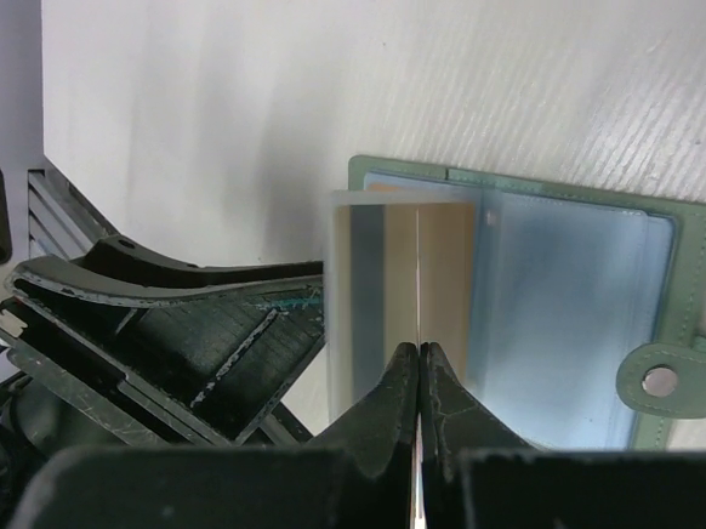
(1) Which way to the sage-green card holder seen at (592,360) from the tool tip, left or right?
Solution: right
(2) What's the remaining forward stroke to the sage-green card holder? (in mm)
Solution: 20
